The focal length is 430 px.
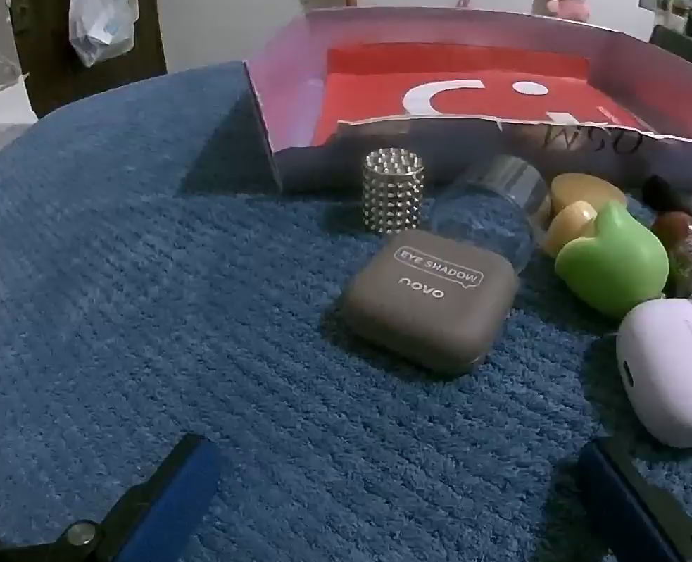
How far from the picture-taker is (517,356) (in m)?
0.129

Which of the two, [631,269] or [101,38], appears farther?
[101,38]

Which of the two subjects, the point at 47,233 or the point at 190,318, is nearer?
the point at 190,318

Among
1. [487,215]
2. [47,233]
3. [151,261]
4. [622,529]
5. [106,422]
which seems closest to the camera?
[622,529]

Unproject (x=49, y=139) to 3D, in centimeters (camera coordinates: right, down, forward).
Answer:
(-32.7, -16.0, 37.6)

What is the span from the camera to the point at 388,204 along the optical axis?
0.172m

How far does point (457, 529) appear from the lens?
9.1 cm

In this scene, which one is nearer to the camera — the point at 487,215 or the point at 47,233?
the point at 487,215

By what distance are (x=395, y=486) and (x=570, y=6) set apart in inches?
62.52

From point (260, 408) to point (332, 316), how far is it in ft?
0.134

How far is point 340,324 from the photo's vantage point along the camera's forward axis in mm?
145

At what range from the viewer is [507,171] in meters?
0.147

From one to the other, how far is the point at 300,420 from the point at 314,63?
1.115 ft

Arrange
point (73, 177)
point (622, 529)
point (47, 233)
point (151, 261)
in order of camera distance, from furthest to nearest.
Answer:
point (73, 177) > point (47, 233) > point (151, 261) > point (622, 529)

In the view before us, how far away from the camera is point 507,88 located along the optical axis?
1.110 feet

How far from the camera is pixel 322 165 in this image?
0.643 ft

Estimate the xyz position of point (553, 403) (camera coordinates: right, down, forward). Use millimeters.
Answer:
(61, 36, 114)

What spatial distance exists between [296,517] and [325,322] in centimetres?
6.7

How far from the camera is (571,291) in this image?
0.488 ft

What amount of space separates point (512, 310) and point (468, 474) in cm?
6.4

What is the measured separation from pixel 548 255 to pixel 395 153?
3.00 inches

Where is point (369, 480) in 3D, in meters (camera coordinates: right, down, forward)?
(0.005, 0.051, 0.104)

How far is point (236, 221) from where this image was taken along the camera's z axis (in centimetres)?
19.7
